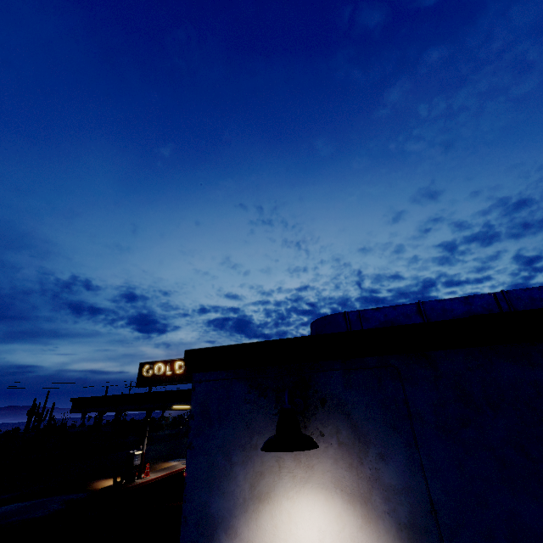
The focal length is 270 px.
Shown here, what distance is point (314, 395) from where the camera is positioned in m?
2.70

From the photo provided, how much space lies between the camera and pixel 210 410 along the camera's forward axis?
115 inches

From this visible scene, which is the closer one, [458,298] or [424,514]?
[424,514]

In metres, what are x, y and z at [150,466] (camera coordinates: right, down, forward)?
(-9.62, 15.50, 21.61)

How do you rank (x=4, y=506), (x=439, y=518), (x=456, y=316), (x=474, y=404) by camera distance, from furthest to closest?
(x=4, y=506)
(x=456, y=316)
(x=474, y=404)
(x=439, y=518)

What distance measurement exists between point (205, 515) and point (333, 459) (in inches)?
51.5

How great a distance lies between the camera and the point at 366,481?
2309 mm

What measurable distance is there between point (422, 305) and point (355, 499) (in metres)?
2.46

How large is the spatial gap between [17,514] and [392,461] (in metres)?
18.2

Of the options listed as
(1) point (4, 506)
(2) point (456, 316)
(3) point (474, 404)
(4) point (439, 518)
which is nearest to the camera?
(4) point (439, 518)

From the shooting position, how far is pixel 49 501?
1371cm

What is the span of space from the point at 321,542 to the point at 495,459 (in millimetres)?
1556

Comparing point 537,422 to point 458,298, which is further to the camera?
point 458,298

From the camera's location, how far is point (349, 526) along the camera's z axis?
2.22 metres

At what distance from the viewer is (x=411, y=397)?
8.13 feet

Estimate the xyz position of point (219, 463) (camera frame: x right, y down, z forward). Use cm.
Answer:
(-51, 189, 267)

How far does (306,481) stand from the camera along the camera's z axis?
7.95 ft

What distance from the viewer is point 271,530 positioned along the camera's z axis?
2340 mm

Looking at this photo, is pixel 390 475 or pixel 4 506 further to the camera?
pixel 4 506

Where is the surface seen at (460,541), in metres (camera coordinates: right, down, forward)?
(1.40, 2.01, 2.02)

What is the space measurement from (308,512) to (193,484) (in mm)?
1124

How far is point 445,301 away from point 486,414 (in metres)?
1.68

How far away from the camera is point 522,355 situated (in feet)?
7.83
